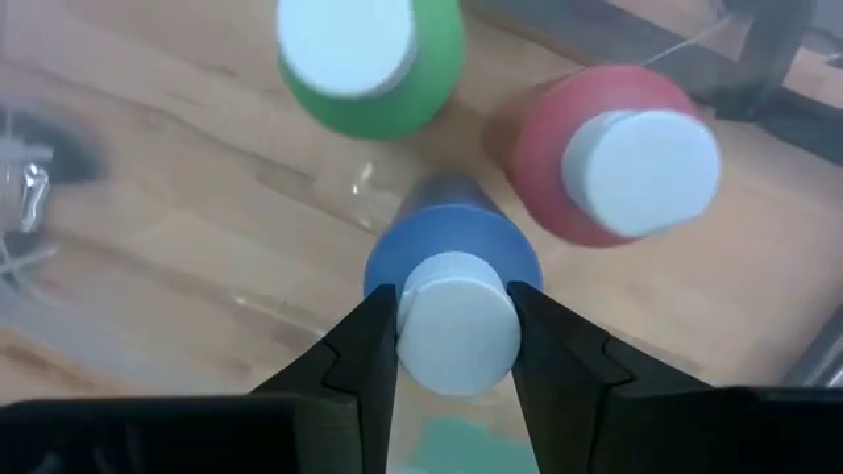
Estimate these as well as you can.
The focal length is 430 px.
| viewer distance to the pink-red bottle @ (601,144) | 8.8 centimetres |
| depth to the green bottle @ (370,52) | 8.7 centimetres |
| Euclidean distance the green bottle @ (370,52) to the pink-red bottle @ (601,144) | 5.1 centimetres |
